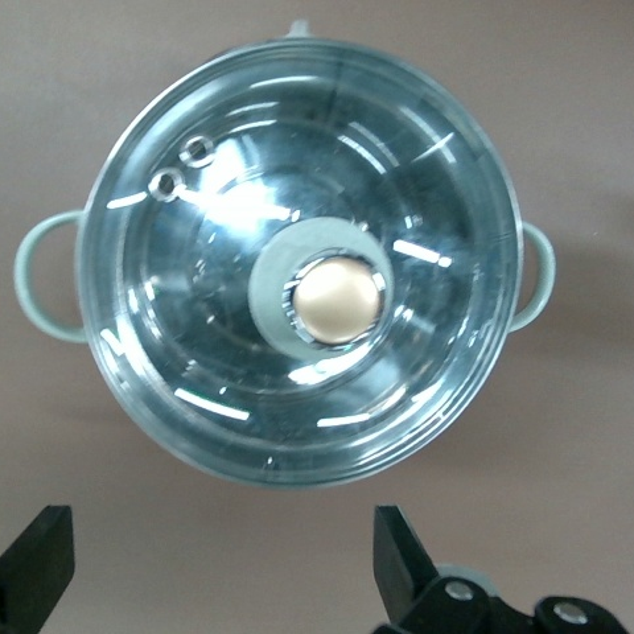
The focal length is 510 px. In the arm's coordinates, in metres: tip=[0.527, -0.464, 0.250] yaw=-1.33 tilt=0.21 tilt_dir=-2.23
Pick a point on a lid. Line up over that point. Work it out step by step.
Lid: pixel (297, 264)
Going straight down, the gripper lands at: (200, 322)
Gap right in the picture ≈ 0.042 m
Gap up in the picture ≈ 0.069 m
Picture right, in the arm's axes = (cos(yaw), sin(yaw)) = (cos(-1.33), sin(-1.33)) = (0.238, -0.971)
Picture up, in the arm's axes = (-sin(yaw), cos(yaw)) = (0.971, 0.238)
Move = gap right × picture right + gap up × picture up = 0.042 × (0.238, -0.971) + 0.069 × (0.971, 0.238) = (0.077, -0.024) m
Goal = tip + move = (0.527, -0.464) + (0.077, -0.024) = (0.604, -0.488) m
Distance to move = √(0.077² + (-0.024)²) = 0.081 m
Lined up before the move (within 0.02 m)? 0.081 ≥ 0.02, so no
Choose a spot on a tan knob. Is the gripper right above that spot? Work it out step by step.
Tan knob: pixel (336, 296)
Going straight down, the gripper lands at: (200, 322)
Gap right in the picture ≈ 0.056 m
Gap up in the picture ≈ 0.056 m
Picture right, in the arm's axes = (cos(yaw), sin(yaw)) = (cos(-1.33), sin(-1.33)) = (0.238, -0.971)
Picture up, in the arm's axes = (-sin(yaw), cos(yaw)) = (0.971, 0.238)
Move = gap right × picture right + gap up × picture up = 0.056 × (0.238, -0.971) + 0.056 × (0.971, 0.238) = (0.068, -0.041) m
Goal = tip + move = (0.527, -0.464) + (0.068, -0.041) = (0.595, -0.505) m
Distance to move = √(0.068² + (-0.041)²) = 0.079 m
Lined up (within 0.02 m)? 0.079 ≥ 0.02, so no
